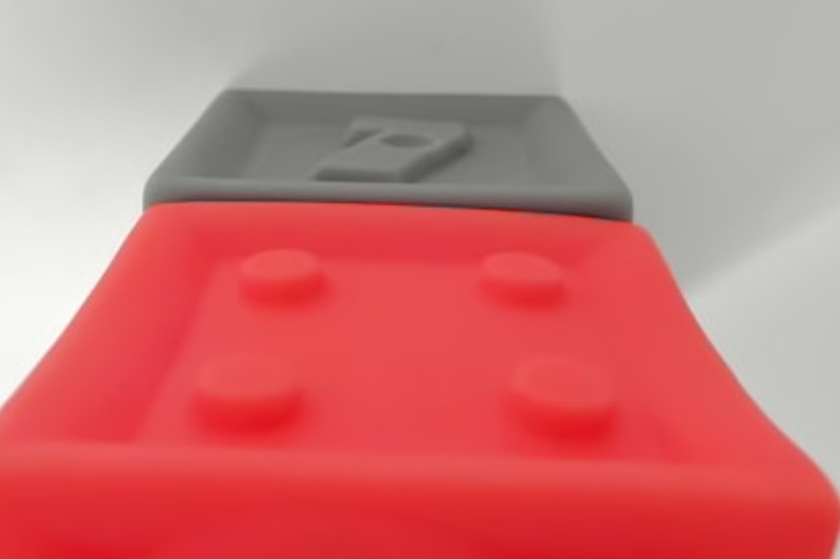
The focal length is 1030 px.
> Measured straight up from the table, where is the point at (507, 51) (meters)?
Approximately 0.000 m
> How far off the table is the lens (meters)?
Approximately 0.160 m
